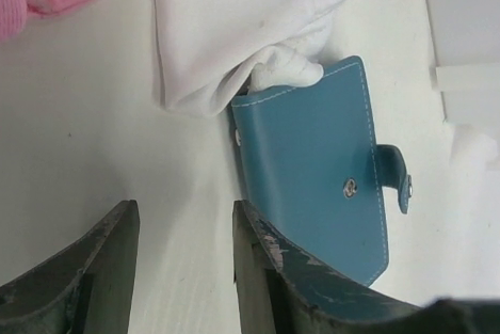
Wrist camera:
Input: Holding the wallet in place, would the gripper need a rightward shift to come in line with it?
A) No
B) Yes
Output: B
Input: Is 2 cm of forward travel too little to carry the fingertips to the point where they line up with the wallet?
A) Yes
B) No
Output: A
